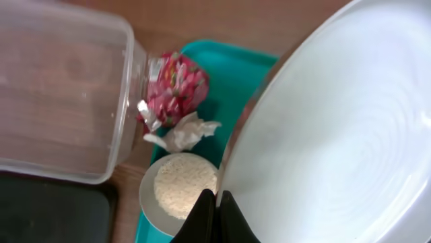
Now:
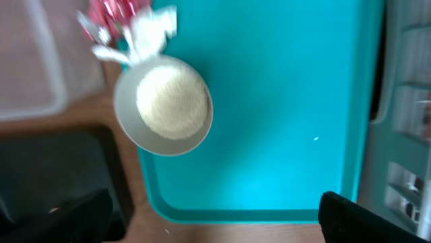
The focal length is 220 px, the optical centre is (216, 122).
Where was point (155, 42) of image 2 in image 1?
[191, 142]
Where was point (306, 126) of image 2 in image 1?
hidden
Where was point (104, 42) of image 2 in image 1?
[154, 129]
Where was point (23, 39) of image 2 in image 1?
[71, 93]
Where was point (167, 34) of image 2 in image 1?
[203, 138]
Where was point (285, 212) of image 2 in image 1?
out of view
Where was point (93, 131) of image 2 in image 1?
[101, 191]
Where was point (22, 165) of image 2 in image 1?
[2, 202]
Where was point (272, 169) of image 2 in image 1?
out of view
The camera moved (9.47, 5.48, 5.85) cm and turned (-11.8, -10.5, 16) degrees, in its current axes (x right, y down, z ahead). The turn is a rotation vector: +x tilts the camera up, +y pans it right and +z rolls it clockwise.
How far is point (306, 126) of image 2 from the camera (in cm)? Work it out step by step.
Match in image 1: hidden, so can't triangulate
Estimated depth ≈ 29.2 cm
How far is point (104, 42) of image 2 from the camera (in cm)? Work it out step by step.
Match in image 1: (154, 129)
Lens distortion: small
With the camera's turn undone = (154, 129) rotated by (11.8, 10.5, -16) degrees = (193, 95)
Disparity in x = 193 - 104 = 89 px
Pixels from centre = 193 - 216 = -23 px
Depth = (focal length × move right - pixels from centre × move ahead) / disparity = (220 × 9.47 - (-23) × 5.85) / 89 = (2083.4 - (-134.55)) / 89 = 2217.95 / 89 = 24.9 cm
